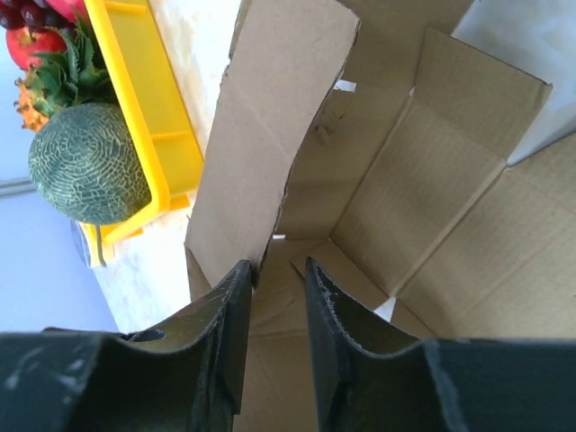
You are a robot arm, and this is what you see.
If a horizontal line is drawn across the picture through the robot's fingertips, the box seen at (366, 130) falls above it.
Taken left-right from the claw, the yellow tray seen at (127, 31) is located 138mm left.
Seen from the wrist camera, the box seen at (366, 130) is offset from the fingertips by 45mm right.
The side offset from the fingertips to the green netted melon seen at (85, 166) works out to 172mm left.
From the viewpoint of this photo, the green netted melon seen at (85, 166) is 303mm away.
